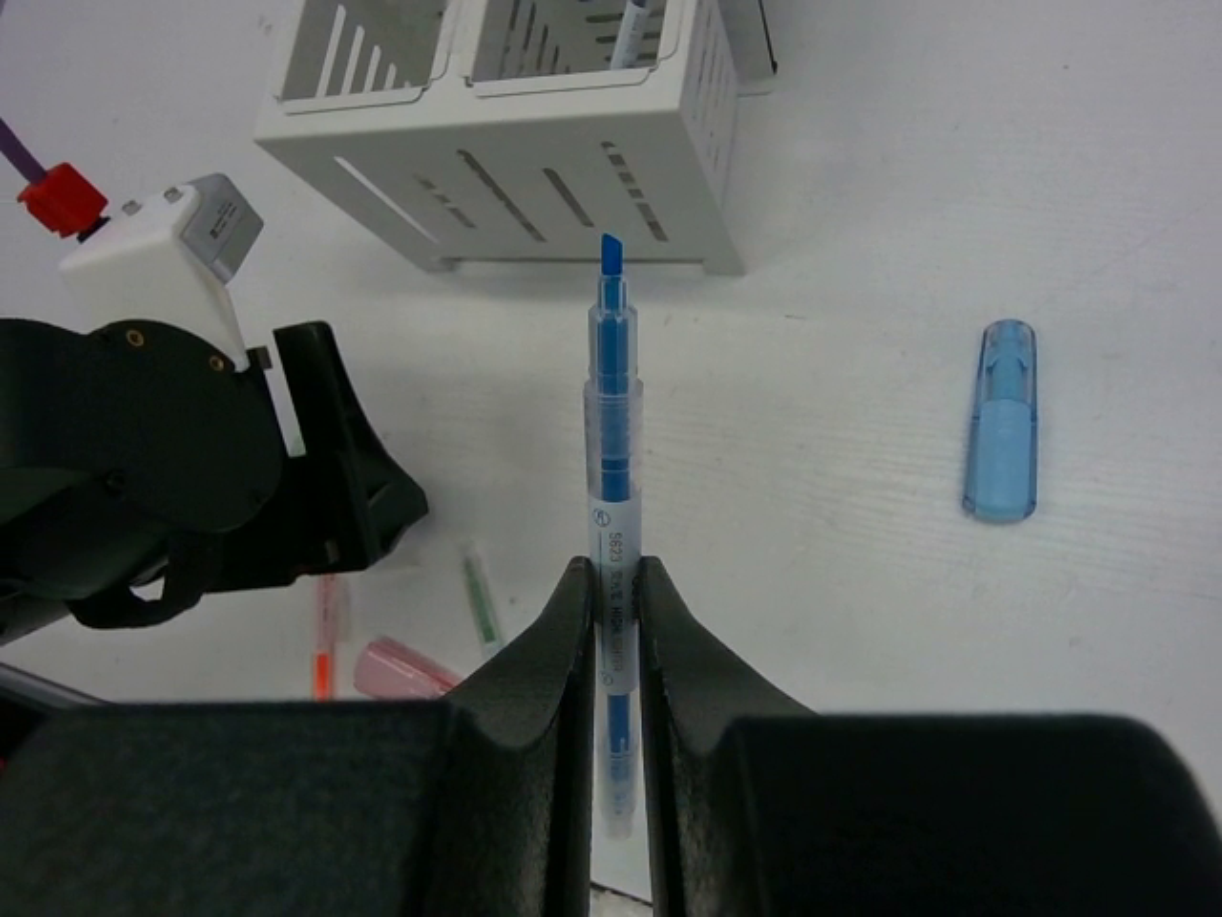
Which is the closer of the two, the organizer at (472, 128) or the pen at (613, 390)?
=> The pen.
Can you estimate how long the stubby translucent blue marker at (1003, 449) is?
=> 8.6 centimeters.
